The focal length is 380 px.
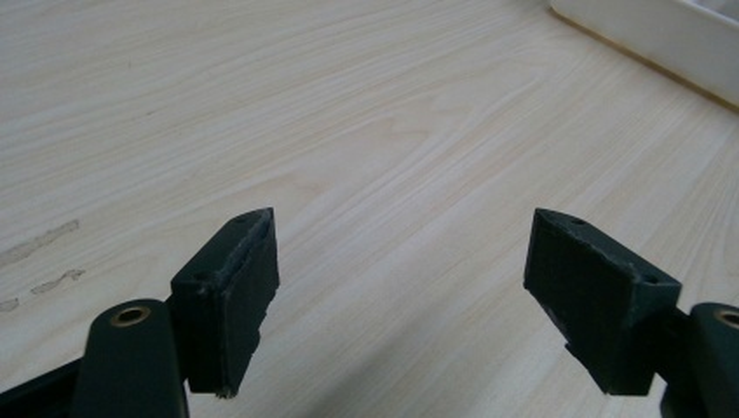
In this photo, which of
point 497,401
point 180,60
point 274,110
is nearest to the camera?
point 497,401

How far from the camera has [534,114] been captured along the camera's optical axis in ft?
0.850

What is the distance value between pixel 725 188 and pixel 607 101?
0.301 ft

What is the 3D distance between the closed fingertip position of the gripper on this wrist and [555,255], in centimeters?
4.2

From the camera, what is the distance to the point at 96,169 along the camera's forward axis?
196 mm

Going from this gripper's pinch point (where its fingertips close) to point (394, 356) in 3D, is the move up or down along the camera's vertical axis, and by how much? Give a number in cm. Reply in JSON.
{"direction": "down", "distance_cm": 5.3}

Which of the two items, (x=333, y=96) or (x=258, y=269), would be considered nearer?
(x=258, y=269)

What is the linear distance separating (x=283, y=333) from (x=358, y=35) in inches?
9.28

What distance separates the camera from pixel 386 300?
0.168m

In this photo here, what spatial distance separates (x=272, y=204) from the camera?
19.3 cm

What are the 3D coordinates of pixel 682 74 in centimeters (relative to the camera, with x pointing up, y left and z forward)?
(10.6, -24.4, 29.3)

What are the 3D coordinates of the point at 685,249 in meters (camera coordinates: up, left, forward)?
(-0.022, -0.170, 0.202)

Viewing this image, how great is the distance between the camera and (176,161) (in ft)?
0.670

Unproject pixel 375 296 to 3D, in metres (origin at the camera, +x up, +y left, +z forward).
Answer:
(-0.039, -0.003, 0.169)

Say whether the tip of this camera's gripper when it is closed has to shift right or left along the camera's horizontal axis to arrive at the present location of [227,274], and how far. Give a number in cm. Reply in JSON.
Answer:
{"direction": "left", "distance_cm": 3.6}

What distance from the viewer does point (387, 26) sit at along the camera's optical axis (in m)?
0.309

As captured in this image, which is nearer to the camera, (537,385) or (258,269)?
(258,269)

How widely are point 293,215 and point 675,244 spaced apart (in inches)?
8.07

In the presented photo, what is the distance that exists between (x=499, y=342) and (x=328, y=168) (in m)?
0.123

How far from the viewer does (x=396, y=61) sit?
11.02 inches

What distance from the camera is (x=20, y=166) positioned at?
0.192 m

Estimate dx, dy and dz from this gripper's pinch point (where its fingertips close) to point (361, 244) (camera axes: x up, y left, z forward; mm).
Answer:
(-10, 14, 71)

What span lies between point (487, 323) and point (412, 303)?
0.111 feet

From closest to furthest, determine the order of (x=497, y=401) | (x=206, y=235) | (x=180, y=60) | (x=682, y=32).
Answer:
1. (x=497, y=401)
2. (x=206, y=235)
3. (x=180, y=60)
4. (x=682, y=32)

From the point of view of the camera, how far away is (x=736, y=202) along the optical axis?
227 millimetres

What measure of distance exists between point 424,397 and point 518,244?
0.091 m
